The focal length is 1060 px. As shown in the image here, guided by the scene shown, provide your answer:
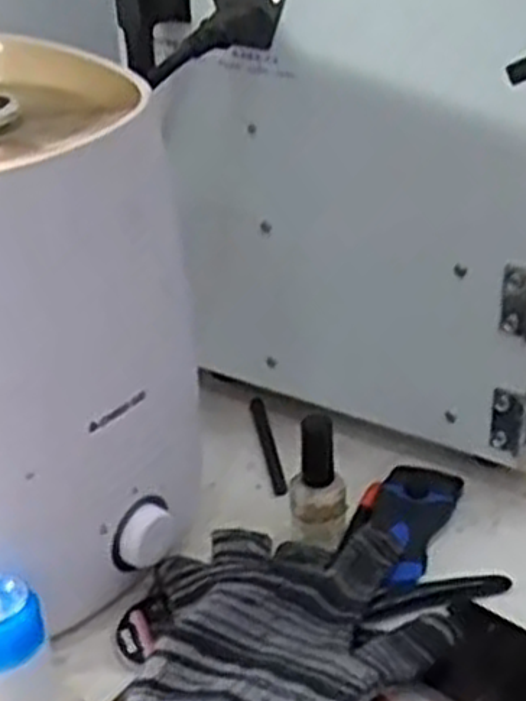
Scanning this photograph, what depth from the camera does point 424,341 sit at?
62.1cm

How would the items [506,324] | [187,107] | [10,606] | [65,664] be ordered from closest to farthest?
[10,606] < [65,664] < [506,324] < [187,107]

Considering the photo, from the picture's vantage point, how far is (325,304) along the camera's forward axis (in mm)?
654

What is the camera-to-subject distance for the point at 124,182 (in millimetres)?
479

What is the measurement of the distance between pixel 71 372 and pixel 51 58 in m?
0.16

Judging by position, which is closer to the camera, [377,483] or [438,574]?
[438,574]

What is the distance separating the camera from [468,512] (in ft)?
2.03

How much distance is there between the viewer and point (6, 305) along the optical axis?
17.47 inches

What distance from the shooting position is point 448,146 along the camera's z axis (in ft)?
1.83

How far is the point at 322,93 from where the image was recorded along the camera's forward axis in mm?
590

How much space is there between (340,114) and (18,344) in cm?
23.7

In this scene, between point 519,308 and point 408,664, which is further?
point 519,308

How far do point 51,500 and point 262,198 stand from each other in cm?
24.3

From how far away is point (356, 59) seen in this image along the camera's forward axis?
0.57m

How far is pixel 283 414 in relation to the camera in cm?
71.7

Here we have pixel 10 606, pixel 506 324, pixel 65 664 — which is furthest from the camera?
pixel 506 324

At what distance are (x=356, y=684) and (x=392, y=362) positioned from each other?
0.22m

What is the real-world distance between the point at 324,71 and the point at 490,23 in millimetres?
101

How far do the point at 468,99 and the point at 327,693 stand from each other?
29.9 centimetres

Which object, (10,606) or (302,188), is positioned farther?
(302,188)

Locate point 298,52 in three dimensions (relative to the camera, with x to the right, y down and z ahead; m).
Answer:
(0.019, -0.162, 0.589)

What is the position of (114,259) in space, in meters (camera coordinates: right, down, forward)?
(-0.067, -0.041, 0.480)

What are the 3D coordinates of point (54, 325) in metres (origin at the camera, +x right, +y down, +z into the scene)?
(-0.091, -0.010, 0.462)
